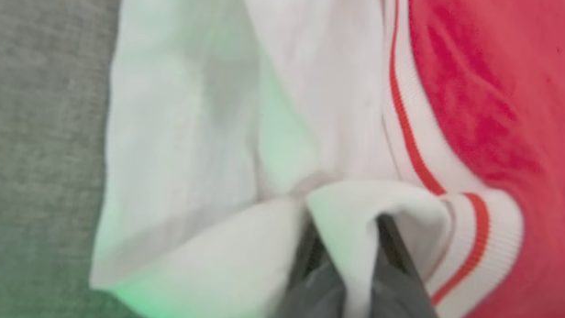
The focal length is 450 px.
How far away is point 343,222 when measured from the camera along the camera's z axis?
79mm

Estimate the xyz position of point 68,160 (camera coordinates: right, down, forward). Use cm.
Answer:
(-3.7, 0.0, 8.7)

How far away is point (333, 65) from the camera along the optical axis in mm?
107

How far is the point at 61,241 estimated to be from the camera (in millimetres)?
86

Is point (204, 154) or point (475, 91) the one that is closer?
point (204, 154)

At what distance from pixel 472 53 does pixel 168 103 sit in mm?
92

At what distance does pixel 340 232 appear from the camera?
78mm

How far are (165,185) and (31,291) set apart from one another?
27mm

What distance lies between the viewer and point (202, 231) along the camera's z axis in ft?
0.294

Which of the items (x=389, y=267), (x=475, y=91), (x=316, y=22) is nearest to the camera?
(x=389, y=267)

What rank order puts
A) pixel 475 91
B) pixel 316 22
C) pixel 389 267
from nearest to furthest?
pixel 389 267
pixel 316 22
pixel 475 91

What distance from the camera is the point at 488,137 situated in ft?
0.422

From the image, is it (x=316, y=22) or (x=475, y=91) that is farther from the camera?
(x=475, y=91)

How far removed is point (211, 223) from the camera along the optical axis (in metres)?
0.091

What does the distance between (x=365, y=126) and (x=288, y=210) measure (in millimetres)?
35

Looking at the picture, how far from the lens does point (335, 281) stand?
7.4cm

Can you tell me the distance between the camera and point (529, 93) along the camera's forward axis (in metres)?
0.152

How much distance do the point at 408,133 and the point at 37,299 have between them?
86 millimetres

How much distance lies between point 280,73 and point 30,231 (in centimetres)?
5.1

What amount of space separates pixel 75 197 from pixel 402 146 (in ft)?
0.240

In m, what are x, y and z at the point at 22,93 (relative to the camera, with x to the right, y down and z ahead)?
(-0.044, -0.011, 0.084)

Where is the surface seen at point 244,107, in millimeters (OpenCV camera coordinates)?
(-8, -10, 95)
